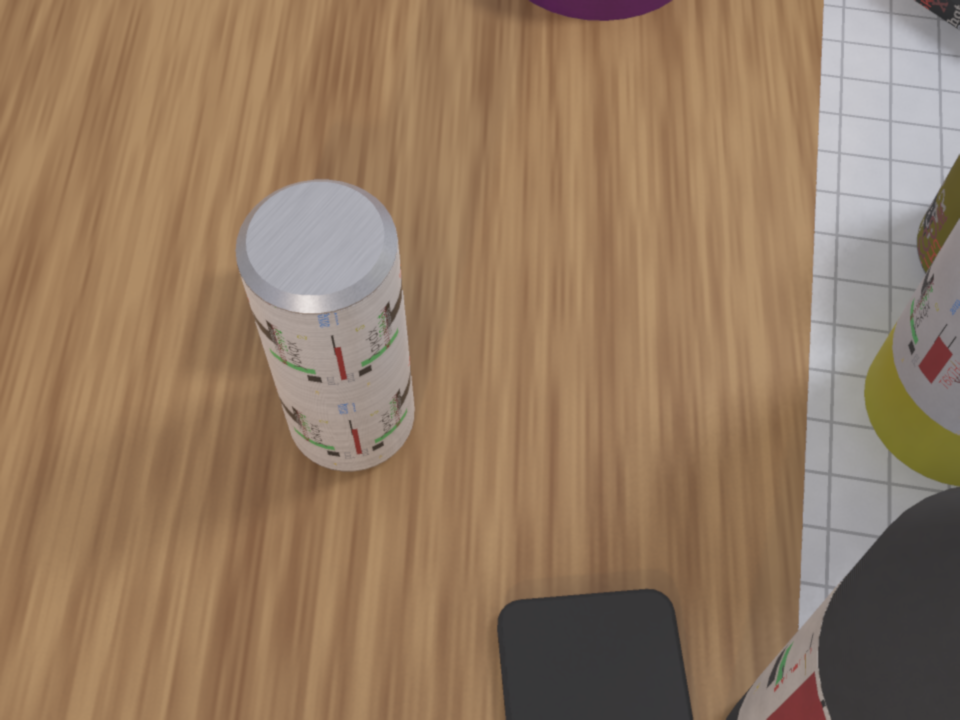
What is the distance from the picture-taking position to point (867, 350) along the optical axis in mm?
519

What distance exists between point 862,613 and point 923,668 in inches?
0.84

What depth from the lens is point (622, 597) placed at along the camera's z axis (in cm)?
45.7

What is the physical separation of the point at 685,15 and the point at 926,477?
0.891ft

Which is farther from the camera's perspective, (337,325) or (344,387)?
(344,387)

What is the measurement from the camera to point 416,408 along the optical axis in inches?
19.87

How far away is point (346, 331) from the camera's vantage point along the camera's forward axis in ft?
1.28

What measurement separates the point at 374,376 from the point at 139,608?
0.450 ft

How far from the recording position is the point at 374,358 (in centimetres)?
41.4

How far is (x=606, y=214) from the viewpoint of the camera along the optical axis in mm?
554

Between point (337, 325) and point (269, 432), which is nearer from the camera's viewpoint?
point (337, 325)

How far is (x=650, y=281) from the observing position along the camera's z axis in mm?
536

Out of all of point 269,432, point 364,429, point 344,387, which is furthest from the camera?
point 269,432

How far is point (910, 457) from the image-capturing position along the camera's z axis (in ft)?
1.60

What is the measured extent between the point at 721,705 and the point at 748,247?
0.21 m

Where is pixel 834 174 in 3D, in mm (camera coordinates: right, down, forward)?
(169, -89, 565)

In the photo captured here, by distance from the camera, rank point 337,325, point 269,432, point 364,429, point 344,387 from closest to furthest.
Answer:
point 337,325
point 344,387
point 364,429
point 269,432

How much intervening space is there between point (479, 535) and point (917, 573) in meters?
0.24

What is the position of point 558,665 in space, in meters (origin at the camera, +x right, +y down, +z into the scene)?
(0.029, 0.115, 0.444)

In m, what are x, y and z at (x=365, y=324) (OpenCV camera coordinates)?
(-0.038, -0.012, 0.392)

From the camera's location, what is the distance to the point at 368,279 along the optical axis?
0.38 m
